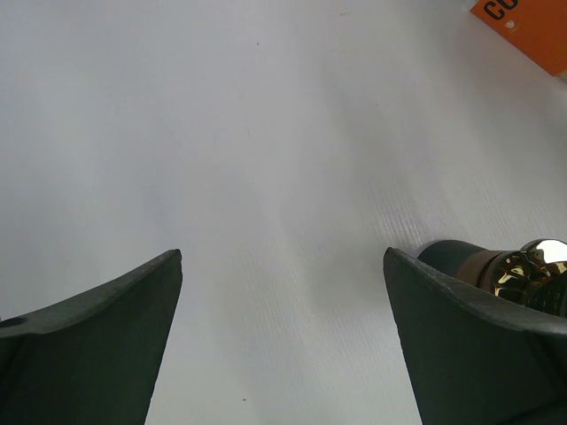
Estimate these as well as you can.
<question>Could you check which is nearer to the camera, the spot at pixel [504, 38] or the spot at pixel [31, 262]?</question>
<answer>spot at pixel [31, 262]</answer>
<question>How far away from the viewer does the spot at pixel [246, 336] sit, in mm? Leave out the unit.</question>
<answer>355</answer>
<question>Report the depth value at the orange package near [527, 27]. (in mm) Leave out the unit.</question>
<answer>381</answer>
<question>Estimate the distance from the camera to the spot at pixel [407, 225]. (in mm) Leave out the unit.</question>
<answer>379</answer>
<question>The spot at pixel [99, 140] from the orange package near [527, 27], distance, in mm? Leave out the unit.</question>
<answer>482</answer>
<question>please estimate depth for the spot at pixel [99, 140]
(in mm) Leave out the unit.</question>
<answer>361</answer>
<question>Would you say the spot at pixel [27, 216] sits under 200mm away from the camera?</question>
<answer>no</answer>
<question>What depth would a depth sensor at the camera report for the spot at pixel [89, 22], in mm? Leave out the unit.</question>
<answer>370</answer>
